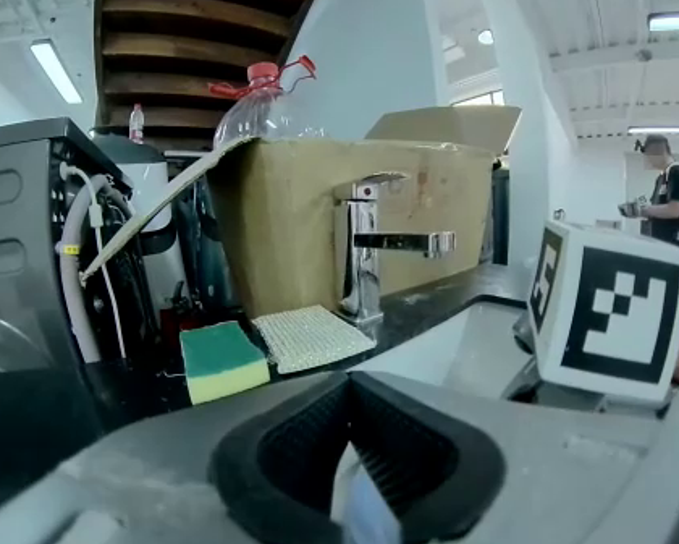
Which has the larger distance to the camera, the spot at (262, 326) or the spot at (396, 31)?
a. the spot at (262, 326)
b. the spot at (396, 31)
b
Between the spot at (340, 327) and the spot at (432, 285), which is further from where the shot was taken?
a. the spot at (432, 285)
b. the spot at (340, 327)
a
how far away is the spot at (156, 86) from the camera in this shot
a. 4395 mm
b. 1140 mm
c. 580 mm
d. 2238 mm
b
